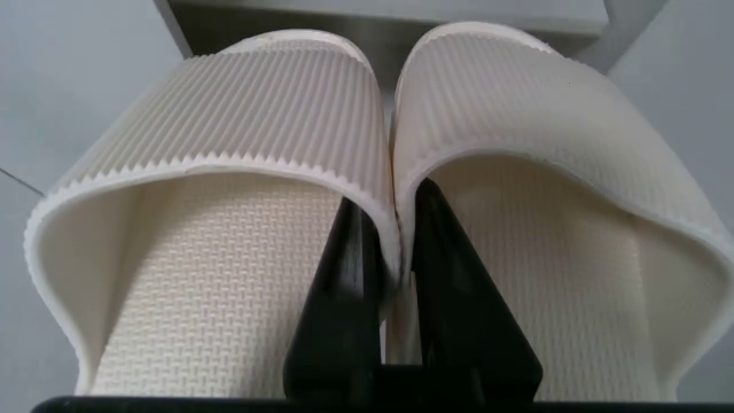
Q: Compared with the surface at <69, 122>, is the surface at <139, 53> farther from the camera? True or false?
A: false
Q: What is the distance between the camera and the surface at <49, 79>? In cm, please.
A: 23.4 centimetres
Q: Can you tell how far the surface at <44, 127> is from the camera? In cm, please.
A: 28.1 centimetres
Q: I wonder if the surface at <99, 124> is further away from the camera than the surface at <148, 37>. True or false?
A: true
Q: From the camera's point of view, is the surface at <85, 137> more than 10 centimetres away? True or false?
A: true
